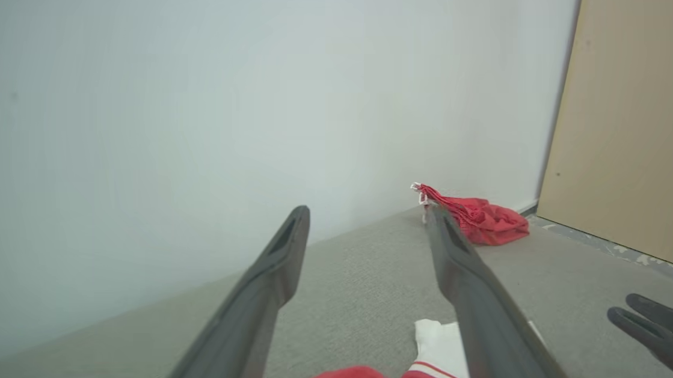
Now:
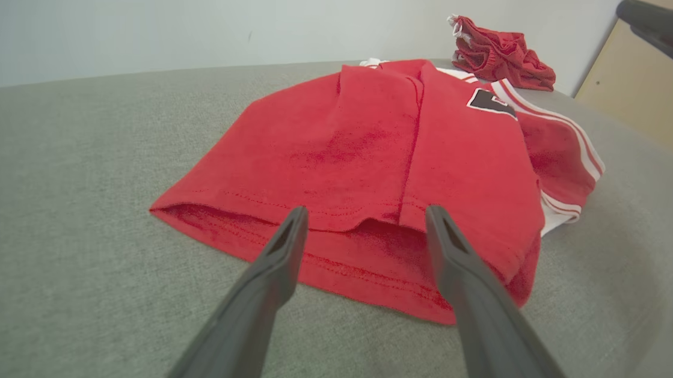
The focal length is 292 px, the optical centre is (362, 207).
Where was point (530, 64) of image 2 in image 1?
[501, 220]
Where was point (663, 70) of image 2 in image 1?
[612, 156]
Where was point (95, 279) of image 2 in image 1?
out of view
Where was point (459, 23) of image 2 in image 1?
[423, 192]
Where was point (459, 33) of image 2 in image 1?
[425, 202]
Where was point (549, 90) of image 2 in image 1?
[525, 234]
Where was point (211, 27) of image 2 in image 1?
[175, 234]
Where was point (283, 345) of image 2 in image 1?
out of view
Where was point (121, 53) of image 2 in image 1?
[77, 282]
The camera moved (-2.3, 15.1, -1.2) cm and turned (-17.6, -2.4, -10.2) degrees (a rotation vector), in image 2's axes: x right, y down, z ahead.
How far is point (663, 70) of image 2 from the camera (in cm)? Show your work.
Same point in image 1: (612, 156)
Lens distortion: too large to triangulate
Depth ≈ 93.9 cm
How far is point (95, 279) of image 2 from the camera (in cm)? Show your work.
Same point in image 1: out of view, so can't triangulate
Depth ≈ 13.8 cm
